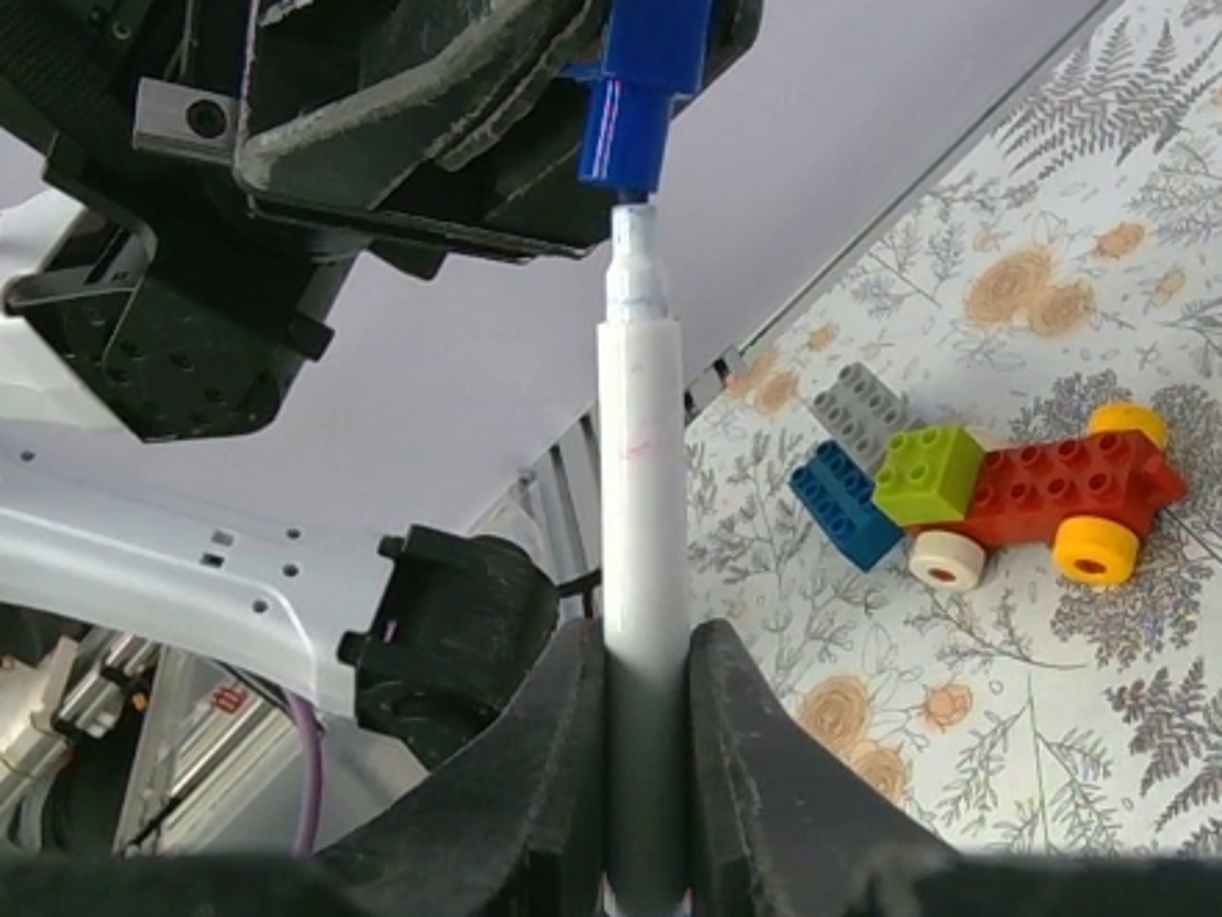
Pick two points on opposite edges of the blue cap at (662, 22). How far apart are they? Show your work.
Real size ≈ 1.0 cm
Opposite edges: (611, 10), (708, 33)
Size in the image = √((708 - 611)² + (33 - 10)²) = 100 px
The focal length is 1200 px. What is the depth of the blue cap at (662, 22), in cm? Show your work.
Depth = focal length × real size / size in the image = 1200 × 1.0 / 100 = 12.0 cm
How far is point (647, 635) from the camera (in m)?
0.13
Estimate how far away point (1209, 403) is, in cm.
43.0
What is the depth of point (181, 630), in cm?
46.9
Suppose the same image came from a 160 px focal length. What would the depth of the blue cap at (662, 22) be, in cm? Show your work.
Depth = focal length × real size / size in the image = 160 × 1.0 / 100 = 1.6 cm
